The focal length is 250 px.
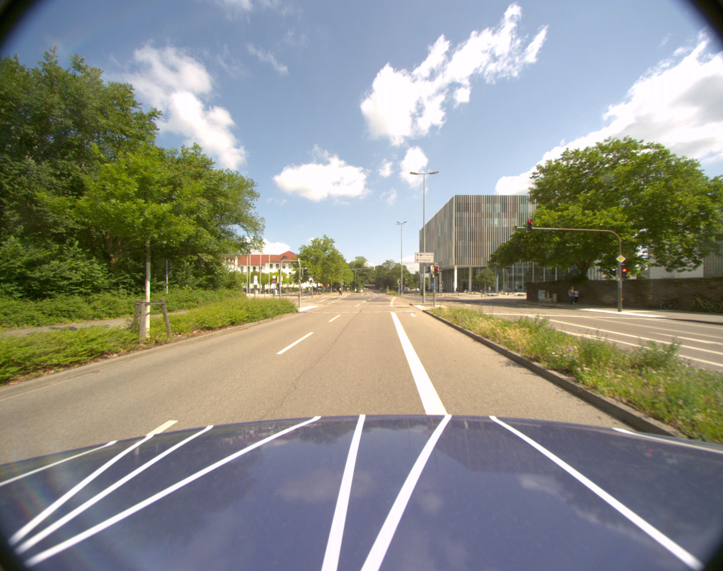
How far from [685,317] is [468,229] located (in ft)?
200

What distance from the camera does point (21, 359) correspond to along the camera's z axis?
4.08m

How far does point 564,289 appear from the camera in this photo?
27303mm

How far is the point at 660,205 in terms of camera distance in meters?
21.0

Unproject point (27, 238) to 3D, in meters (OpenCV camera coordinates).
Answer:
(-13.90, -2.07, 10.52)

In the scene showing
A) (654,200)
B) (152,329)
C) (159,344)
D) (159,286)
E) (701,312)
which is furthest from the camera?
(654,200)

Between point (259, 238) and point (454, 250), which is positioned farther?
point (454, 250)

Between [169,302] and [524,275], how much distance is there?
76.2 meters

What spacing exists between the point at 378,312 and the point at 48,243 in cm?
1521

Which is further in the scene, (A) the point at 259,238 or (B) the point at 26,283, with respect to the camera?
(A) the point at 259,238

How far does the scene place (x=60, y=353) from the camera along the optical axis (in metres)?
4.96

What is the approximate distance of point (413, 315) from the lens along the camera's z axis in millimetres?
14258

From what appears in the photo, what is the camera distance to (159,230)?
6746 mm

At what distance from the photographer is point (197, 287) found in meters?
18.4

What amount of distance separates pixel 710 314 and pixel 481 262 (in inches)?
2292

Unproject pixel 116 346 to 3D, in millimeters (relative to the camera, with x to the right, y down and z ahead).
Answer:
(-5499, 1293, 5673)

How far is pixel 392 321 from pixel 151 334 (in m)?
8.81

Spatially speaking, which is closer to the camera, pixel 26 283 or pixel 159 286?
pixel 26 283

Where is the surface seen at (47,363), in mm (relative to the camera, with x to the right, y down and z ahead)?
(-5892, 1410, 4737)

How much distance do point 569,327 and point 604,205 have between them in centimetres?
1667

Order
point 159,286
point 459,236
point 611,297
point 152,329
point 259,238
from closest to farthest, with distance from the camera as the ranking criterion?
1. point 152,329
2. point 159,286
3. point 611,297
4. point 259,238
5. point 459,236

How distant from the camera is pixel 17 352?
3872 mm

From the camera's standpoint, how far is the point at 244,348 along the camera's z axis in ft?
24.0
